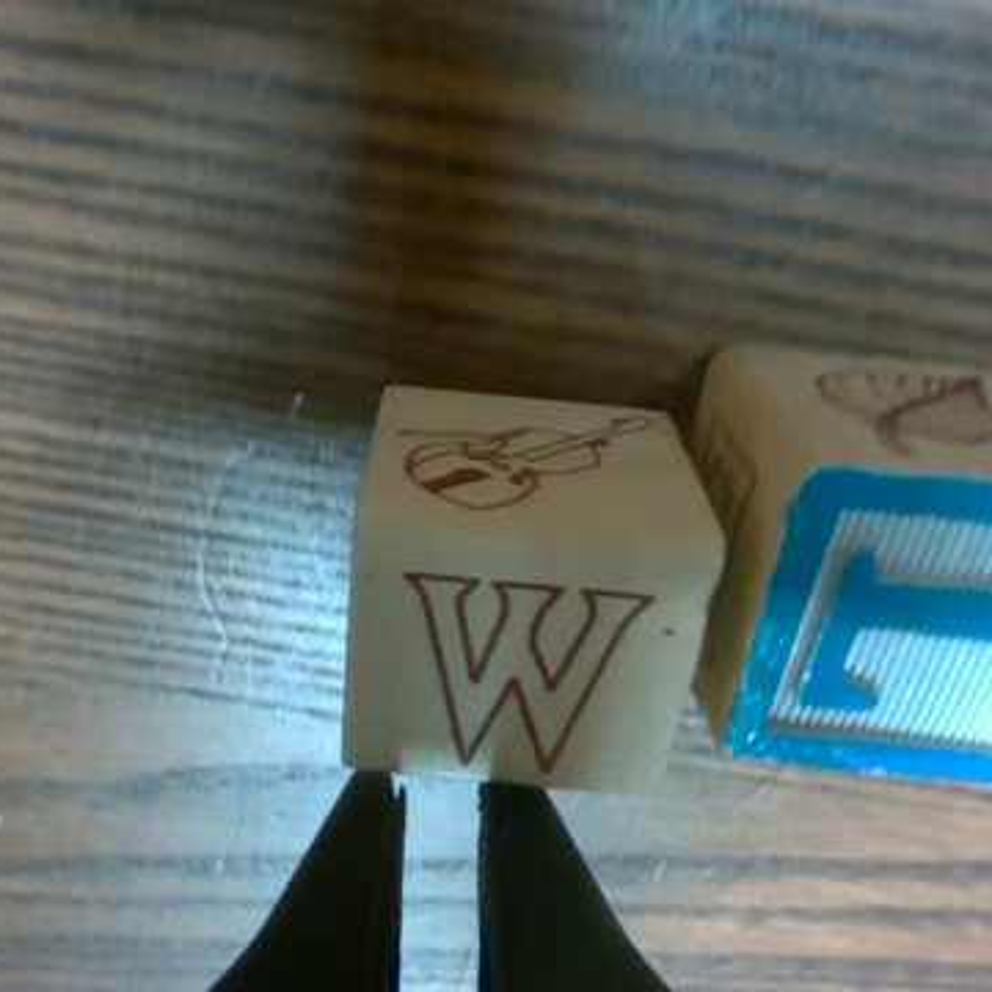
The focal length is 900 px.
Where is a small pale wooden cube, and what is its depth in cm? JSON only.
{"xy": [538, 560], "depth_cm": 7.2}
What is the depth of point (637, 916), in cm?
13.4
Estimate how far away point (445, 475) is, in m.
0.080
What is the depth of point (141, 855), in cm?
13.4
